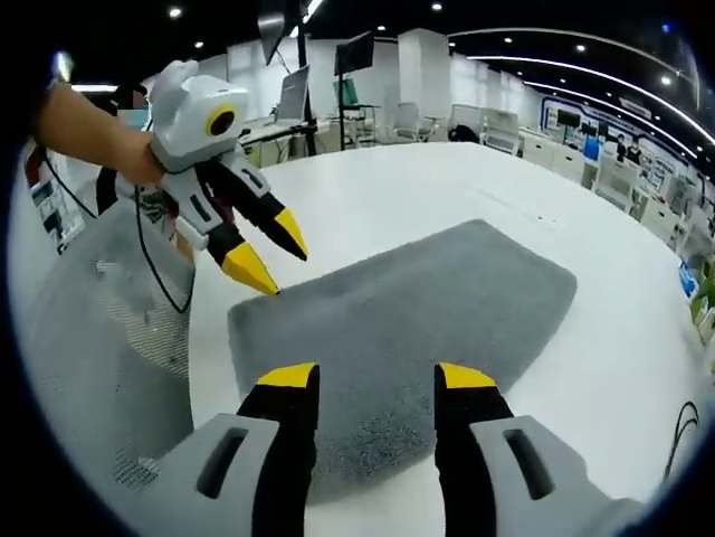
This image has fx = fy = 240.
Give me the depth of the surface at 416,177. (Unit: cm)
53.8 centimetres
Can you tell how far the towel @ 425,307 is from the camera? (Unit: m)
0.227 metres
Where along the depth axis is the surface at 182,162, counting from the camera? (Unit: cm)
12.7 centimetres
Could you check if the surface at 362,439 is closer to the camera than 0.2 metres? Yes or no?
yes
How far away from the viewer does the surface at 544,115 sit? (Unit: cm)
414.2 centimetres
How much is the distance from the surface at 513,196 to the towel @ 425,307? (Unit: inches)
16.1 inches
